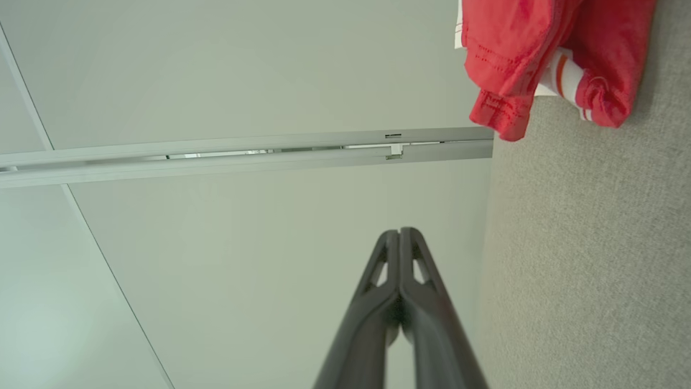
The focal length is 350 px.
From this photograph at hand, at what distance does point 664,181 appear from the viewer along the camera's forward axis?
4.75 inches

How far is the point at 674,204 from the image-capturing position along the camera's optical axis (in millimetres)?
117

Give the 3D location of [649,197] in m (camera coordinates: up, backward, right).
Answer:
(-0.001, -0.128, 0.123)

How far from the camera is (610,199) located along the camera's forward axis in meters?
0.151

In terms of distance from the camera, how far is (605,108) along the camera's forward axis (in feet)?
0.431

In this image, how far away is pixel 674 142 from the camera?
0.115 m

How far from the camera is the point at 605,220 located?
15.5 centimetres

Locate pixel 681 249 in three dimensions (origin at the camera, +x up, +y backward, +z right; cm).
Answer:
(-2.1, -11.6, 12.6)

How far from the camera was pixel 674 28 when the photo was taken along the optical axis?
111mm

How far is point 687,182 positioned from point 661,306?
53 mm

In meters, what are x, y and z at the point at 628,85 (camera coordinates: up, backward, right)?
(0.043, -0.125, 0.110)

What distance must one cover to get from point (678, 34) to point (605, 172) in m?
0.063

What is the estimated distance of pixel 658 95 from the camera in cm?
12.0

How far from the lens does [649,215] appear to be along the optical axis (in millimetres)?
129

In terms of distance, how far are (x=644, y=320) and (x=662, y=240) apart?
3.9 cm
